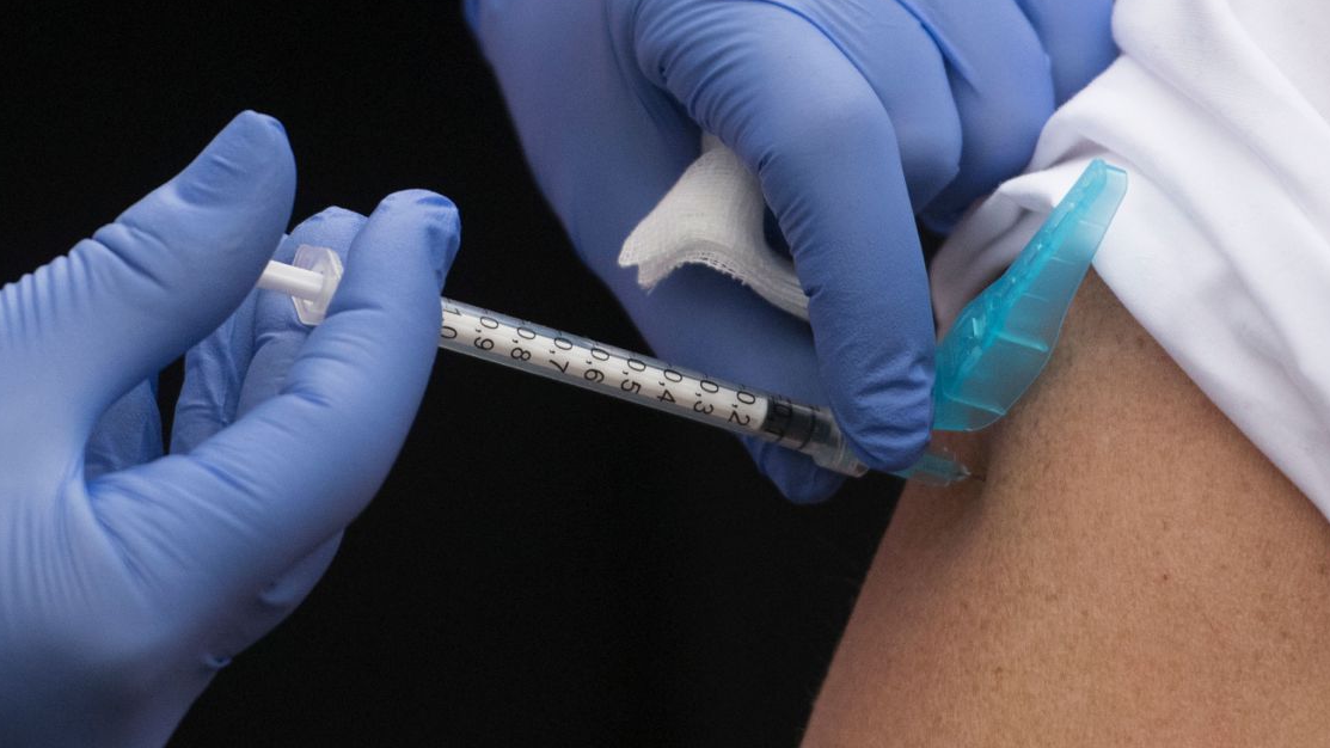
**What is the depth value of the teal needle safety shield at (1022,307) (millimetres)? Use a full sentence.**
The depth of the teal needle safety shield at (1022,307) is 255 millimetres.

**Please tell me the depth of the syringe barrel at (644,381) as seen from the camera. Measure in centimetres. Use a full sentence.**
The distance from the camera to the syringe barrel at (644,381) is 27.2 centimetres.

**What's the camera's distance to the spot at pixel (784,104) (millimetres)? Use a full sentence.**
From the lens, the spot at pixel (784,104) is about 265 millimetres away.

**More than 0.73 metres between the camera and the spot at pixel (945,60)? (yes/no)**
No

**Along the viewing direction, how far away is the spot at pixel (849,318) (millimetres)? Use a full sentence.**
The z-distance from the camera to the spot at pixel (849,318) is 267 millimetres.

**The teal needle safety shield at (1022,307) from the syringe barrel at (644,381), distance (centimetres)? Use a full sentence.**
The distance separating the teal needle safety shield at (1022,307) and the syringe barrel at (644,381) is roughly 5.8 centimetres.

